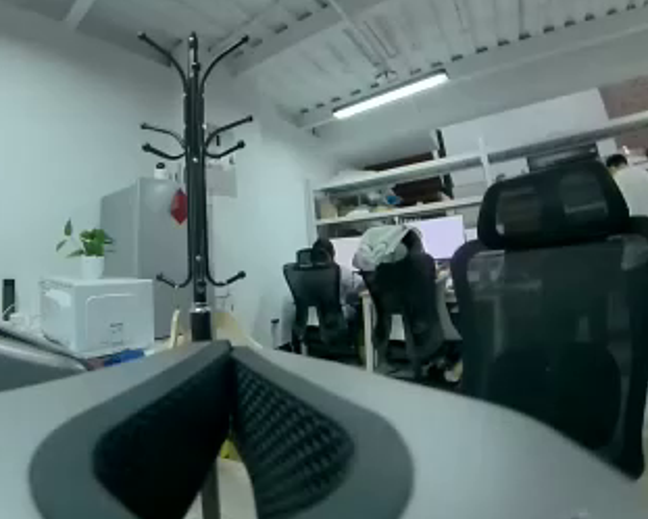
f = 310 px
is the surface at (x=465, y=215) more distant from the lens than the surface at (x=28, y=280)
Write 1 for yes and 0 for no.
1
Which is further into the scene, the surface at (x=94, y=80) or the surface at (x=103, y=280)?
I'd go with the surface at (x=94, y=80).
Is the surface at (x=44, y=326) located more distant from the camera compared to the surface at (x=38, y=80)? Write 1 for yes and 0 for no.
0
